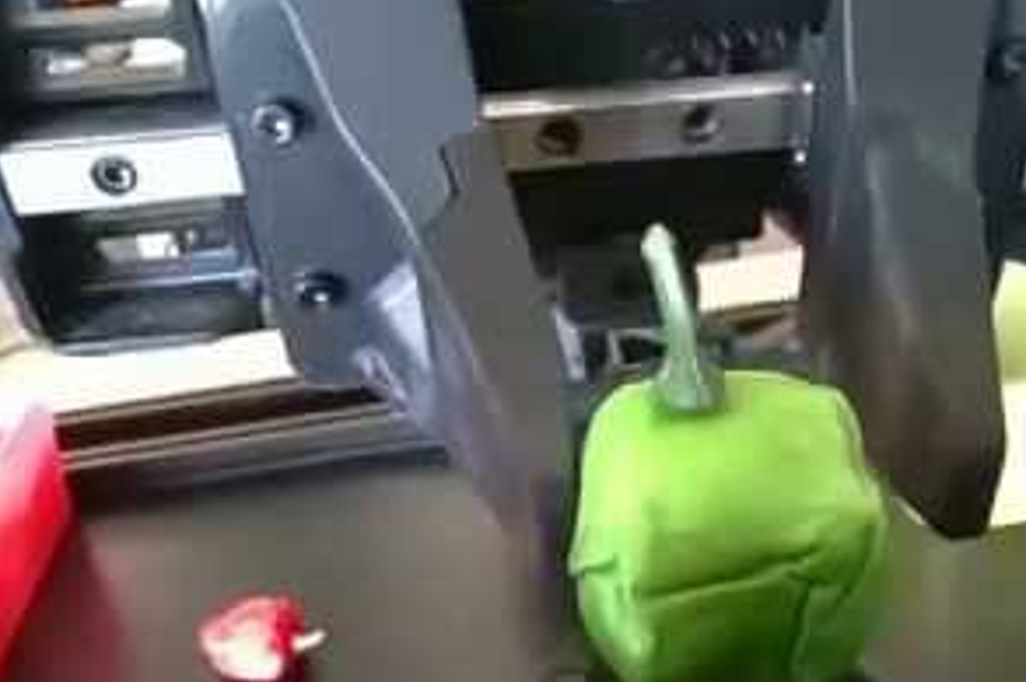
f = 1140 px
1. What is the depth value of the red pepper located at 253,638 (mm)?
421 millimeters or so.
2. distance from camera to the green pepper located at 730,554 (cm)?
It's about 8.4 centimeters away.
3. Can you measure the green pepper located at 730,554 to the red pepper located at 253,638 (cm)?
Straight line: 36.7 centimeters.
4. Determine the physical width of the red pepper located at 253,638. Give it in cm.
It's about 3.8 centimeters across.
